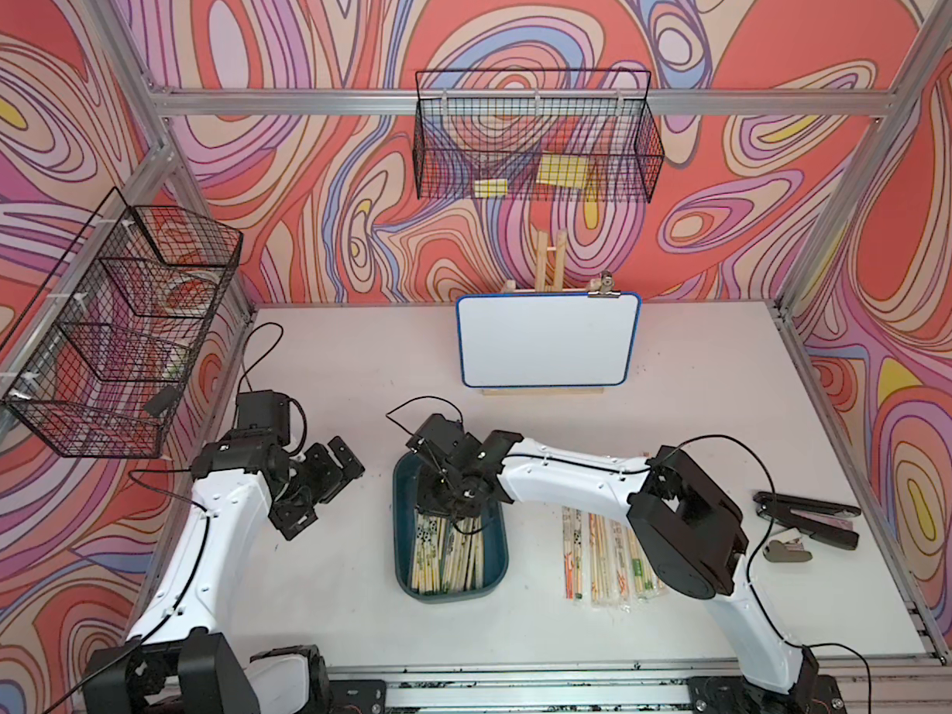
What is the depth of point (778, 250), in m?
1.173
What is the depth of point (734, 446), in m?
0.543
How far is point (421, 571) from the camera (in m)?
0.855
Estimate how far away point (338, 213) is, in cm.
109.7
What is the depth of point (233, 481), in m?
0.546
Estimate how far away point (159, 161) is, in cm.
93.0
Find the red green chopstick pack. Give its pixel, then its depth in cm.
(600, 534), 90.2 cm
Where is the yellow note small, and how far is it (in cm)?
(482, 189), 84.4 cm
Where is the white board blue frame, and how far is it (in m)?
(529, 340), 0.964 m
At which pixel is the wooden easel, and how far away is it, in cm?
(541, 288), 91.6 cm
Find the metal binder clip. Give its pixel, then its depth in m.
(601, 287), 0.883 m
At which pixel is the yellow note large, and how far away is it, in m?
(556, 169), 0.913 m
